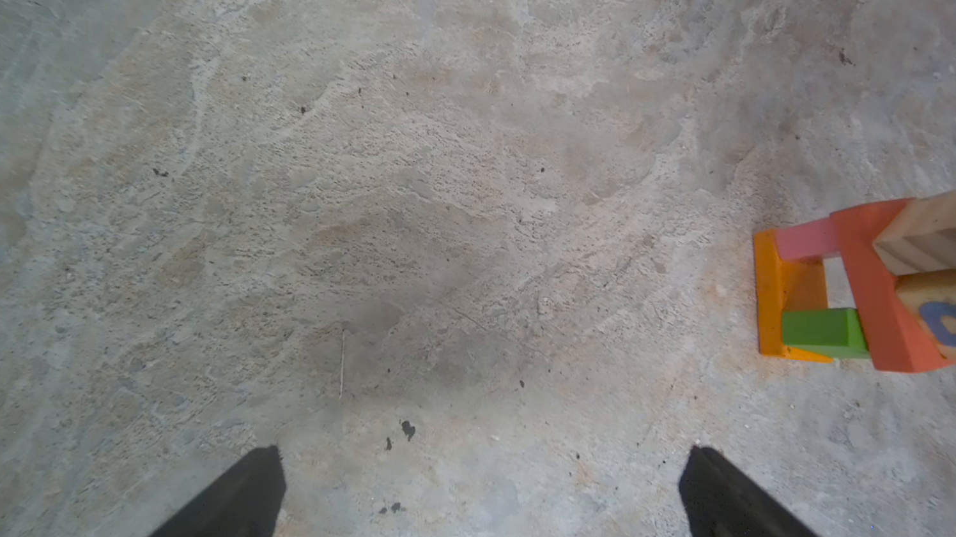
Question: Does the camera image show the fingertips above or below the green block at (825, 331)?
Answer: below

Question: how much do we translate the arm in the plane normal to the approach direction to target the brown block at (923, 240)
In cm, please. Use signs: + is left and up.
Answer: [-15.3, +1.7]

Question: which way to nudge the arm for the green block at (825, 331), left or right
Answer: right

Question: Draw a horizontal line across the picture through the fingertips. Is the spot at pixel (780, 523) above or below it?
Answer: below

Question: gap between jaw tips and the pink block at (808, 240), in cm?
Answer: 18.4

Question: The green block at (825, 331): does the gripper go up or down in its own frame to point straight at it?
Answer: down

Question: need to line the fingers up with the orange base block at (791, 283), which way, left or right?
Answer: right

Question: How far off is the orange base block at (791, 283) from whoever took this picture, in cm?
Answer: 20.6

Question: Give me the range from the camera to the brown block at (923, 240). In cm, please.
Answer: 14.8

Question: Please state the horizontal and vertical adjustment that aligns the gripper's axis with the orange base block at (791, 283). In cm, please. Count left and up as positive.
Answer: [-15.0, -2.9]

